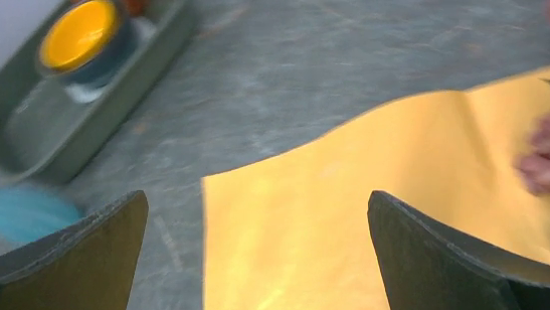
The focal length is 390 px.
How distant is the bowl at (95, 71) from the gripper fingertips? Answer in cm. Reply in plain English. Answer: Straight-line range from the fingertips to the bowl at (95, 71): 42.8 cm.
